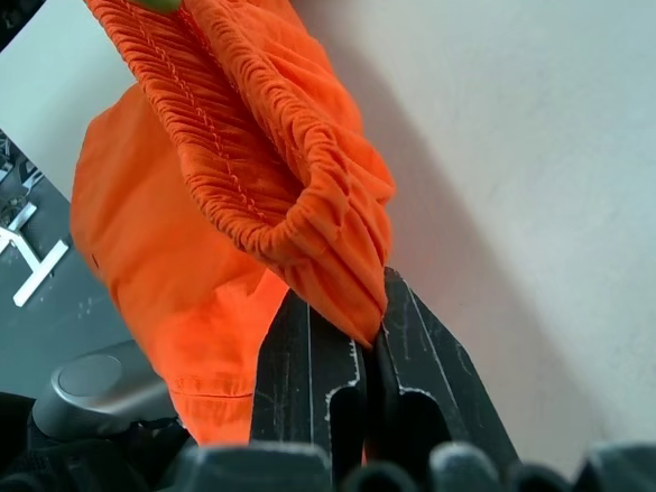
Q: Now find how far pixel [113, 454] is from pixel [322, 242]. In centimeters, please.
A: approximately 39.8 cm
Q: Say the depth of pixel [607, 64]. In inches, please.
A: approximately 7.9 in
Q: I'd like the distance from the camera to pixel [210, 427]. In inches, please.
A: approximately 6.5 in
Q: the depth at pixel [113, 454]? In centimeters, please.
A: approximately 36.9 cm
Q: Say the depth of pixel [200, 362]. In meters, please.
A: approximately 0.179 m
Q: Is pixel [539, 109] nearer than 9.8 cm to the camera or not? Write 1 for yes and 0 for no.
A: 0
